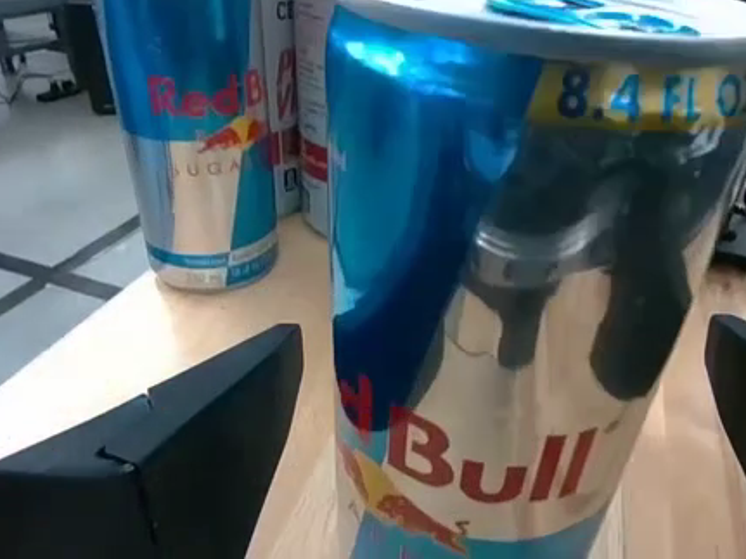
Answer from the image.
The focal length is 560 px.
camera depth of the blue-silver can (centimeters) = 6.0
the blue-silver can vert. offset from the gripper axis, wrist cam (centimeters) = 3.4 up
